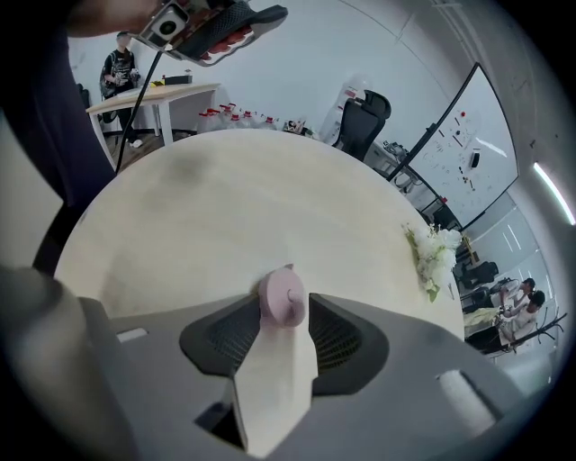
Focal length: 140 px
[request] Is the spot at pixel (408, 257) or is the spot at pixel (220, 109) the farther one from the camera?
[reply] the spot at pixel (220, 109)
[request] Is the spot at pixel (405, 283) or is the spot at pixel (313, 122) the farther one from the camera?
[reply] the spot at pixel (313, 122)
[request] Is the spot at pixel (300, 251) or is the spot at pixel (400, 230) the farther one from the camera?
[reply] the spot at pixel (400, 230)
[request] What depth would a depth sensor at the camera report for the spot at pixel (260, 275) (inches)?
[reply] about 5.4 inches
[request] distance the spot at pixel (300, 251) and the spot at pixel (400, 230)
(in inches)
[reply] about 11.9 inches
